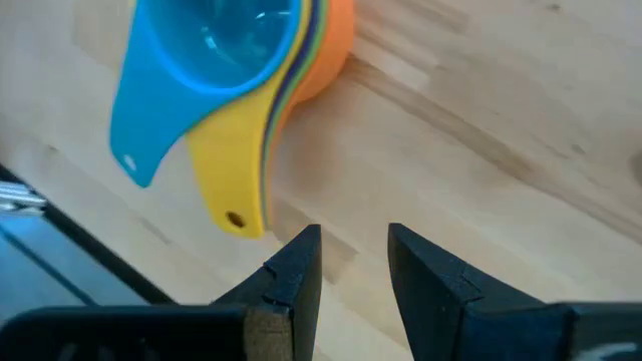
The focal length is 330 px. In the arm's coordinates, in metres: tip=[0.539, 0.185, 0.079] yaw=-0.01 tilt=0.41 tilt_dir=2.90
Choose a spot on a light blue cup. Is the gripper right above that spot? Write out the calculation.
Light blue cup: pixel (211, 45)
Going straight down, the gripper lands at: (401, 182)
Gap right in the image ≈ -0.077 m
Gap up in the image ≈ 0.066 m
Image right, in the arm's axes = (cos(yaw), sin(yaw)) = (cos(-0.01), sin(-0.01)) = (1.000, -0.010)
Image up, in the arm's axes = (-sin(yaw), cos(yaw)) = (0.010, 1.000)
Move = gap right × image right + gap up × image up = -0.077 × (1.000, -0.010) + 0.066 × (0.010, 1.000) = (-0.076, 0.067) m
New position = tip + move = (0.539, 0.185) + (-0.076, 0.067) = (0.463, 0.252) m
Distance to move = √((-0.076)² + 0.067²) = 0.101 m
Lined up (within 0.02 m)? 0.101 ≥ 0.02, so no
